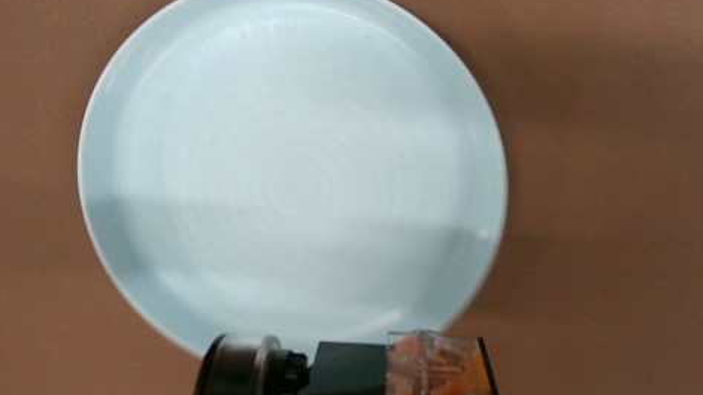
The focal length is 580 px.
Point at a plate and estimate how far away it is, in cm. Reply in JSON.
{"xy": [293, 166], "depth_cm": 25.9}
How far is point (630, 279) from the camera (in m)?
0.288
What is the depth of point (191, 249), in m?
0.273
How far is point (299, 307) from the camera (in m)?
0.284
